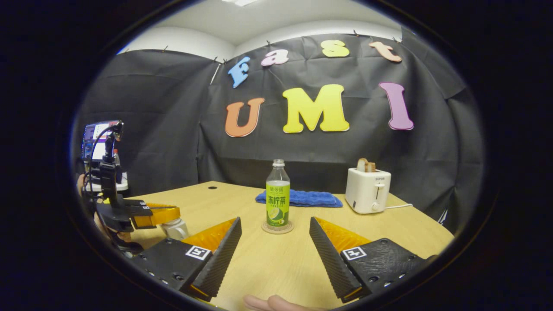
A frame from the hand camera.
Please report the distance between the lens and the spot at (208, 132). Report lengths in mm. 1070 mm.
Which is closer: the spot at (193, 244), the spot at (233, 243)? The spot at (193, 244).
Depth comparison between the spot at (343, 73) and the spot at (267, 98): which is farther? The spot at (267, 98).
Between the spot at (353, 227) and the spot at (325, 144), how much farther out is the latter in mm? 333 mm.
